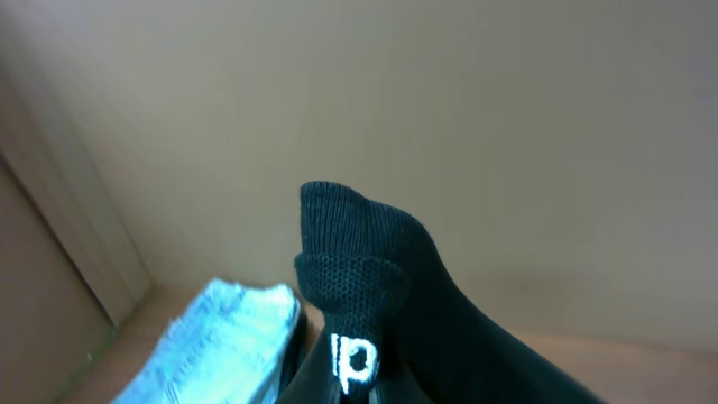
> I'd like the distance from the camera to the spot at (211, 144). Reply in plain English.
That's 0.551m.
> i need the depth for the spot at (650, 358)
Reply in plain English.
Looks like 0.605m.
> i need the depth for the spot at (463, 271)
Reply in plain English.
I'd say 0.599m.
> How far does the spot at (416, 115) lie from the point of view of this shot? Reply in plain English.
0.452m or so.
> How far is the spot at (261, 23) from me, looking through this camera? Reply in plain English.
Its depth is about 0.429m.
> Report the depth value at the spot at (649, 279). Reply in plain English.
Looks like 0.540m.
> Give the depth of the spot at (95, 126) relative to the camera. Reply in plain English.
Looks like 0.578m.
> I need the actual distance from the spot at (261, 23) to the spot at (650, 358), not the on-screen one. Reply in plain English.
The distance is about 0.788m.
